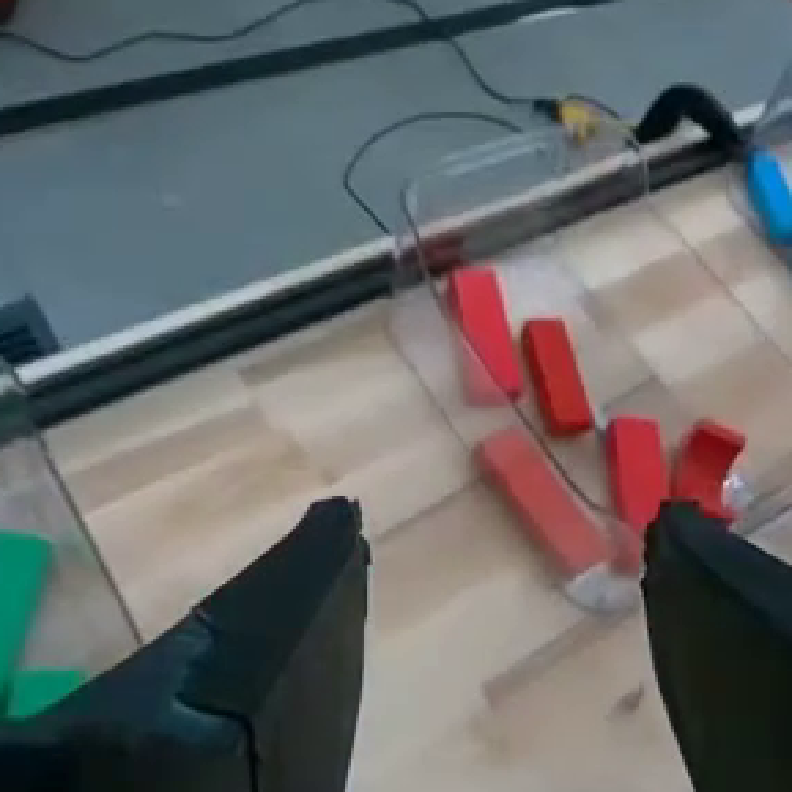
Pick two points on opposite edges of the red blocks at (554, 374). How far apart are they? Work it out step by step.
Physical size ≈ 7.8 cm
Edge pixels: (537, 319), (574, 437)
Size in the image = sqrt((574 - 537)^2 + (437 - 319)^2) = 124 px
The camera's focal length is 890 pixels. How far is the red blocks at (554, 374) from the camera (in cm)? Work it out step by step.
Distance = focal length * physical size / size in the image = 890 * 7.8 / 124 = 56.0 cm
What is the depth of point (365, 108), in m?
1.91
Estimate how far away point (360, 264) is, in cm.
55.4
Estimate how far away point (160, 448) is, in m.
0.48
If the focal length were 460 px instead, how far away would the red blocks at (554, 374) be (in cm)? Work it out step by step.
Distance = focal length * physical size / size in the image = 460 * 7.8 / 124 = 28.9 cm
